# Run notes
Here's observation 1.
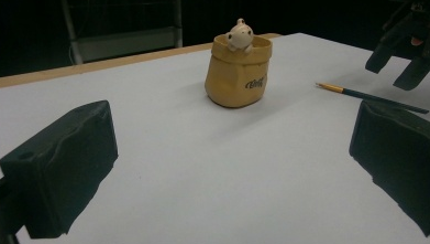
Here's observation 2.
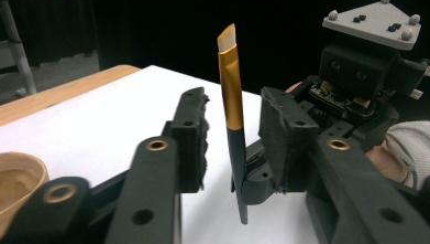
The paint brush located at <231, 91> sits 3.8 inches from the camera.
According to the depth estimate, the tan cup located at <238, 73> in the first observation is 11.2 inches from the camera.
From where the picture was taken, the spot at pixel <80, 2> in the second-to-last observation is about 64.2 inches away.
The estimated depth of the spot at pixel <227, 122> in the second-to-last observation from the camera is 11.2 inches.
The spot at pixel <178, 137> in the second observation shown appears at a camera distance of 3.1 inches.
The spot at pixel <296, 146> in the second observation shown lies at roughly 3.3 inches from the camera.
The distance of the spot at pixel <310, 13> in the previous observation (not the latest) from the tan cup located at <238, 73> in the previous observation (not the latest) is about 41.7 inches.
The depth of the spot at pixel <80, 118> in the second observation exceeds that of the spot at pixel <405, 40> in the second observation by 9.7 inches.
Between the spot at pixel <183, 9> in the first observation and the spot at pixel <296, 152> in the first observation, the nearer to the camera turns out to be the spot at pixel <296, 152> in the first observation.
